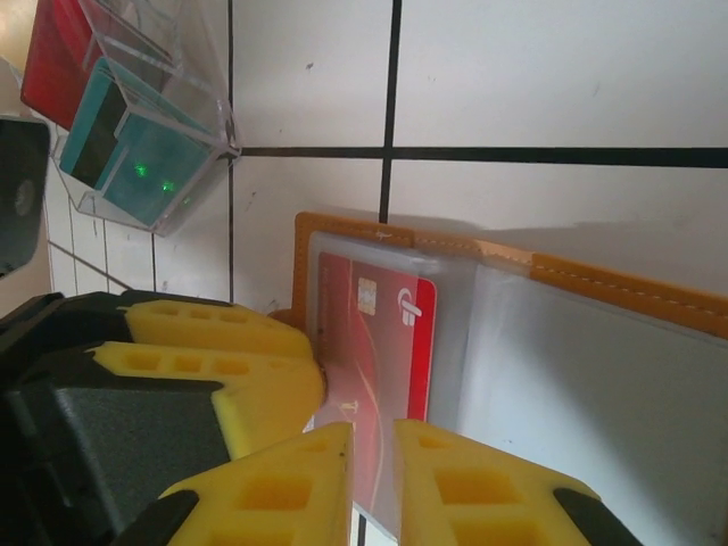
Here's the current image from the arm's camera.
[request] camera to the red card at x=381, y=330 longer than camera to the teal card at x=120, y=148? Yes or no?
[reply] no
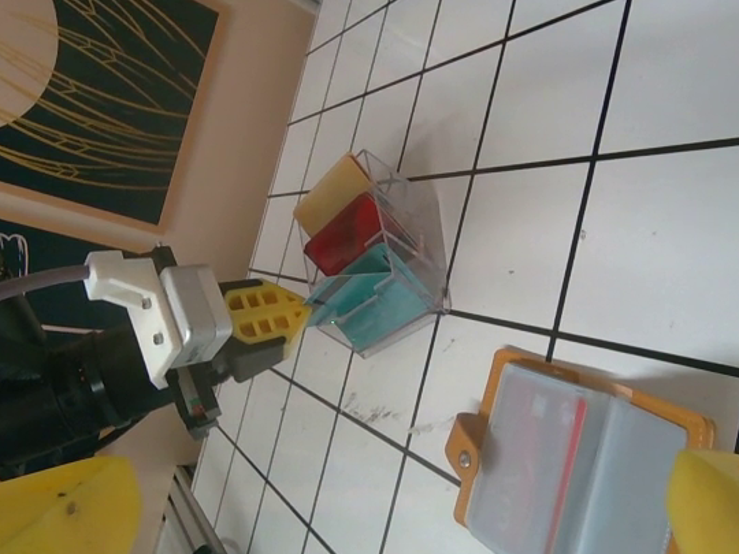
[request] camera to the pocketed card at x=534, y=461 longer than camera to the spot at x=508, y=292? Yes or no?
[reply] no
